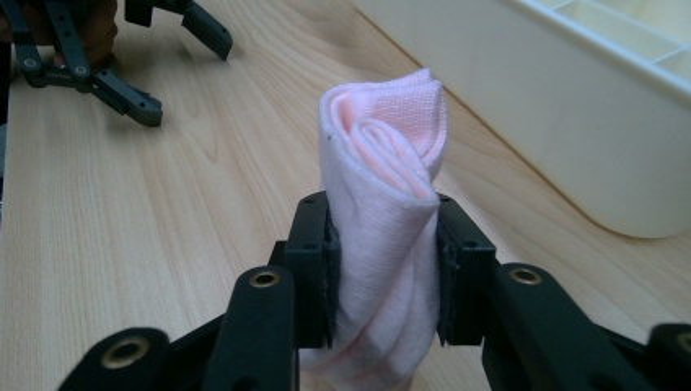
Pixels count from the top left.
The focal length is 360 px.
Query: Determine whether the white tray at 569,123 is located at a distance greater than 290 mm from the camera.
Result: No.
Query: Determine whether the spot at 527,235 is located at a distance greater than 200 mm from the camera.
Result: No.
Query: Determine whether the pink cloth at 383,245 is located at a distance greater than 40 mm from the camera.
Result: Yes.
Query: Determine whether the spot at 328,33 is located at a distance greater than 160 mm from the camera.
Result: Yes.
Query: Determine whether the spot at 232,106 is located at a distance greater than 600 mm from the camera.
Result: No.
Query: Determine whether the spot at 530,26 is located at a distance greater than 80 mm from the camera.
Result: Yes.
